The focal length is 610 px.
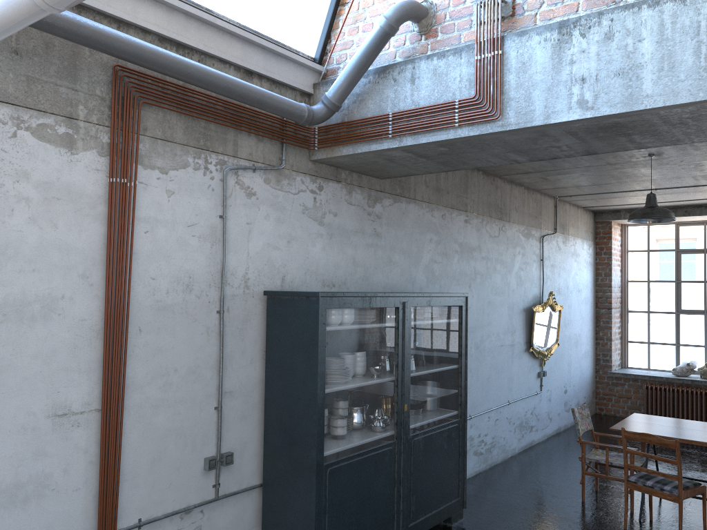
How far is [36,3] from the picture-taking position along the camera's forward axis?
1618mm

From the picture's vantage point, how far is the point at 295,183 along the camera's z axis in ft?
16.9

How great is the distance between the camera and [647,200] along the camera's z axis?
271 inches

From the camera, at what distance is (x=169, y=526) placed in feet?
13.5

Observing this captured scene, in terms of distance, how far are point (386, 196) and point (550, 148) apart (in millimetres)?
1928

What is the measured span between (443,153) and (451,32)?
916 millimetres

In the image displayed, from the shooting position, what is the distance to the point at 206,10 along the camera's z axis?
14.5 ft

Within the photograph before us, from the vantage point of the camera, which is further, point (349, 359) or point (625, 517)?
point (625, 517)

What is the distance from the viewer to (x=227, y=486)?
4530 mm

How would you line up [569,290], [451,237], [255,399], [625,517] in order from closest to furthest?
[255,399] < [625,517] < [451,237] < [569,290]

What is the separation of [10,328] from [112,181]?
3.42 ft

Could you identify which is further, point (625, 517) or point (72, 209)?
point (625, 517)

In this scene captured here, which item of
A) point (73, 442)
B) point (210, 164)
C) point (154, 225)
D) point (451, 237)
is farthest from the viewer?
point (451, 237)

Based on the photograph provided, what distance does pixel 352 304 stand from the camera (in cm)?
479

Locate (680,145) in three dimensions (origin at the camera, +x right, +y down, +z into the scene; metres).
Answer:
(3.47, -1.27, 6.50)

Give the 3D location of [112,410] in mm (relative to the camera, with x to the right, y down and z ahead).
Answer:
(-1481, 892, 3758)

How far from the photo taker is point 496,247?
8.28m

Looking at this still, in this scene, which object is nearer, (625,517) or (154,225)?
(154,225)

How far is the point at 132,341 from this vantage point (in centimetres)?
392

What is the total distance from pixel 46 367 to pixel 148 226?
3.52 ft

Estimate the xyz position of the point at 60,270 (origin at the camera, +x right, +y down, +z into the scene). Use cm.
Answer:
(-170, 3, 356)

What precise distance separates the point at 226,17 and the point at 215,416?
295cm

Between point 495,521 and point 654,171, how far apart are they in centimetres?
482
